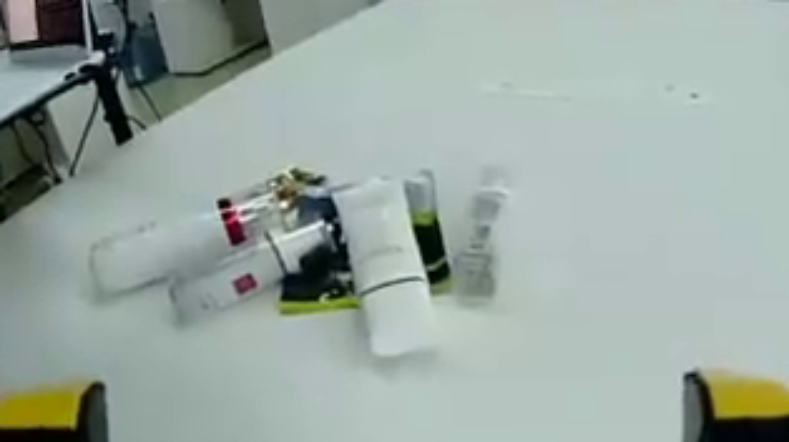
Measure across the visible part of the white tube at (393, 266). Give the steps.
Physical size ≈ 4.3 cm
Opposite edges: (352, 278), (420, 260)
Size in the image = √((420 − 352)² + (278 − 260)²) = 70 px
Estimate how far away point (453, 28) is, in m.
0.933
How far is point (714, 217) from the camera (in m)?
0.340
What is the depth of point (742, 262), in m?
0.292
